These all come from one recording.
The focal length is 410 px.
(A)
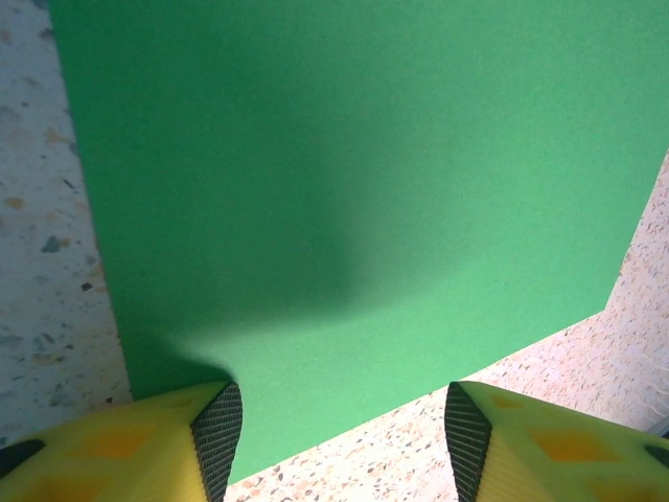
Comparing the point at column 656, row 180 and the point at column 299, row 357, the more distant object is the point at column 656, row 180.
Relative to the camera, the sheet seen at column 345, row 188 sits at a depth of 9 cm.
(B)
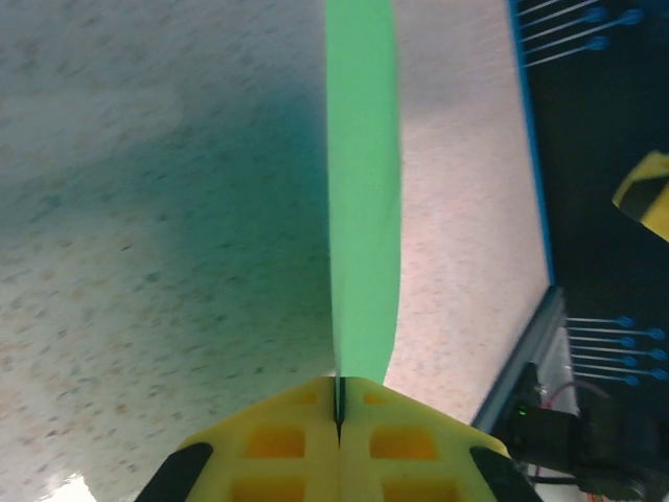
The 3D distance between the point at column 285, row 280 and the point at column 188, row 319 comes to 6 cm.
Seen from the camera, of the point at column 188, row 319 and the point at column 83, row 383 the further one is the point at column 188, row 319.
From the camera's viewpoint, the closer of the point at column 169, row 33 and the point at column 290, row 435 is the point at column 290, row 435.
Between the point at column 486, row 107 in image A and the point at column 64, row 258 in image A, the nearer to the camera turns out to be the point at column 64, row 258 in image A.
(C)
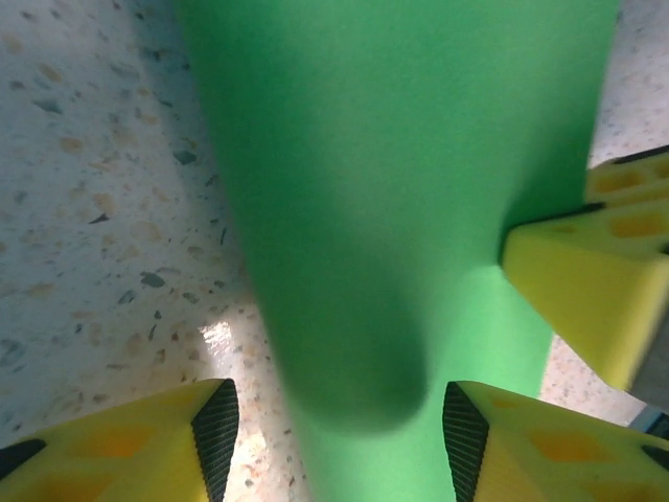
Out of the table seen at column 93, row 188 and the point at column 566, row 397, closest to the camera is the table seen at column 93, row 188.
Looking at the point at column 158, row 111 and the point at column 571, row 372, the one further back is the point at column 571, row 372.
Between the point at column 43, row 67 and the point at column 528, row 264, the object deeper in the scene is the point at column 528, row 264.
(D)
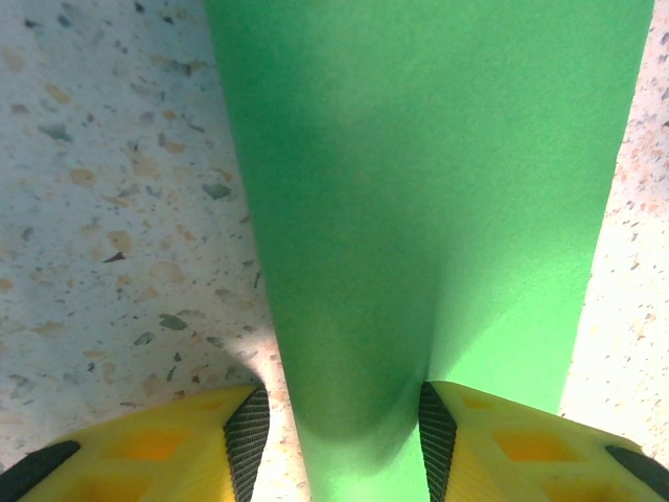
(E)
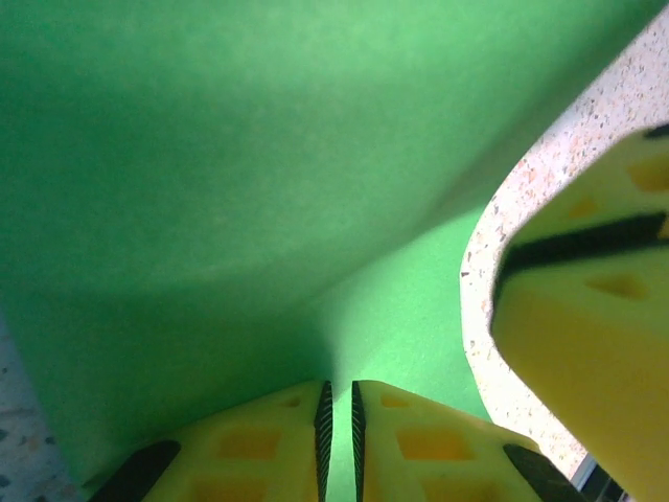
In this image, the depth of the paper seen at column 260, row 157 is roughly 7 cm.
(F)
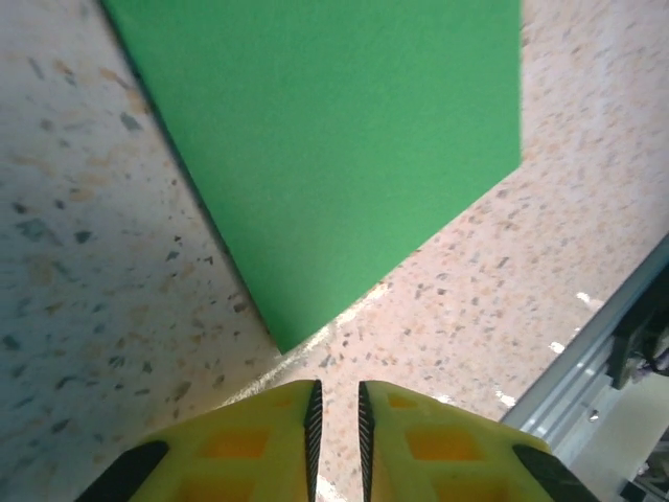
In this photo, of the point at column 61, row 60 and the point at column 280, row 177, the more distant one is the point at column 280, row 177.
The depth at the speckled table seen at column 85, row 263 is 6 cm.
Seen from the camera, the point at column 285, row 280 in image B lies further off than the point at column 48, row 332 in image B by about 8 cm.
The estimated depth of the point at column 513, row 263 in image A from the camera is 13 cm.
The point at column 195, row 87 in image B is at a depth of 19 cm.
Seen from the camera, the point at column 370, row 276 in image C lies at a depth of 9 cm.
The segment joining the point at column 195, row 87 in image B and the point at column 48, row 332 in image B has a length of 12 cm.
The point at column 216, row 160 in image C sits 8 cm from the camera.
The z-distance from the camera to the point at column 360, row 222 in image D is 8 cm.
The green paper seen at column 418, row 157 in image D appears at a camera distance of 8 cm.
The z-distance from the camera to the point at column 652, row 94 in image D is 9 cm.
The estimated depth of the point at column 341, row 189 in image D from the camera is 7 cm.
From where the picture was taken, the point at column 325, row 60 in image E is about 7 cm away.
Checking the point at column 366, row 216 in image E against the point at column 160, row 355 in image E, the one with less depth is the point at column 160, row 355 in image E.
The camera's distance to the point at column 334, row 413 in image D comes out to 10 cm.
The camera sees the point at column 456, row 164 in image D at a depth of 8 cm.
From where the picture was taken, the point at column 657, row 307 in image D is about 14 cm away.
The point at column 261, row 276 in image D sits 8 cm from the camera.
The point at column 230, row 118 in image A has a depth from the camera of 7 cm.
